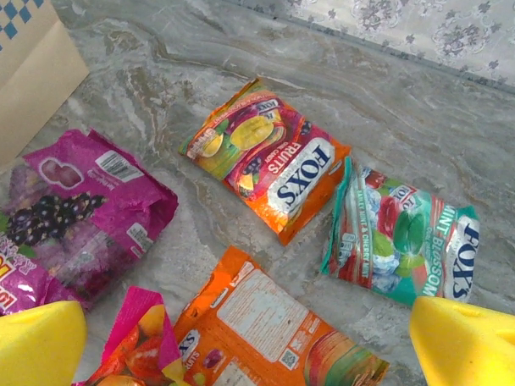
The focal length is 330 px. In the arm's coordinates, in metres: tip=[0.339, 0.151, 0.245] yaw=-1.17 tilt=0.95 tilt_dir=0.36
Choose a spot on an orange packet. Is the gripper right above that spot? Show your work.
Orange packet: pixel (250, 339)
Where the gripper would land: (236, 351)
Offset right in the image ~ 0.011 m
Offset up in the image ~ 0.008 m
Image right, in the arm's axes = (cos(yaw), sin(yaw)) = (cos(-1.17), sin(-1.17)) = (0.390, -0.921)
Image up, in the arm's axes = (-sin(yaw), cos(yaw)) = (0.921, 0.390)
Move = offset right * image right + offset up * image up = 0.011 * (0.390, -0.921) + 0.008 * (0.921, 0.390) = (0.012, -0.007) m
Goal = tip + move = (0.339, 0.151) + (0.012, -0.007) = (0.351, 0.144) m
Distance to move = sqrt(0.012**2 + (-0.007)**2) = 0.014 m
Lined up (within 0.02 m)? 0.014 < 0.02, so yes
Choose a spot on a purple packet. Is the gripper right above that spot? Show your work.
Purple packet: pixel (66, 218)
Where the gripper would land: (236, 351)
Offset right in the image ~ -0.143 m
Offset up in the image ~ 0.101 m
Image right, in the arm's axes = (cos(yaw), sin(yaw)) = (cos(-1.17), sin(-1.17)) = (0.390, -0.921)
Image up, in the arm's axes = (-sin(yaw), cos(yaw)) = (0.921, 0.390)
Move = offset right * image right + offset up * image up = -0.143 * (0.390, -0.921) + 0.101 * (0.921, 0.390) = (0.037, 0.171) m
Goal = tip + move = (0.339, 0.151) + (0.037, 0.171) = (0.376, 0.322) m
Distance to move = sqrt(0.037**2 + 0.171**2) = 0.175 m
Lined up (within 0.02 m)? 0.175 >= 0.02, so no
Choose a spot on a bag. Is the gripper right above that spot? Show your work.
Bag: pixel (28, 64)
Where the gripper would land: (236, 351)
Offset right in the image ~ -0.208 m
Offset up in the image ~ 0.258 m
Image right, in the arm's axes = (cos(yaw), sin(yaw)) = (cos(-1.17), sin(-1.17)) = (0.390, -0.921)
Image up, in the arm's axes = (-sin(yaw), cos(yaw)) = (0.921, 0.390)
Move = offset right * image right + offset up * image up = -0.208 * (0.390, -0.921) + 0.258 * (0.921, 0.390) = (0.156, 0.292) m
Goal = tip + move = (0.339, 0.151) + (0.156, 0.292) = (0.495, 0.443) m
Distance to move = sqrt(0.156**2 + 0.292**2) = 0.331 m
Lined up (within 0.02 m)? 0.331 >= 0.02, so no
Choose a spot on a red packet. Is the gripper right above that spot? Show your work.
Red packet: pixel (141, 361)
Where the gripper would land: (236, 351)
Offset right in the image ~ -0.065 m
Offset up in the image ~ -0.007 m
Image right, in the arm's axes = (cos(yaw), sin(yaw)) = (cos(-1.17), sin(-1.17)) = (0.390, -0.921)
Image up, in the arm's axes = (-sin(yaw), cos(yaw)) = (0.921, 0.390)
Move = offset right * image right + offset up * image up = -0.065 * (0.390, -0.921) + (-0.007) * (0.921, 0.390) = (-0.032, 0.057) m
Goal = tip + move = (0.339, 0.151) + (-0.032, 0.057) = (0.307, 0.208) m
Distance to move = sqrt((-0.032)**2 + 0.057**2) = 0.065 m
Lined up (within 0.02 m)? 0.065 >= 0.02, so no
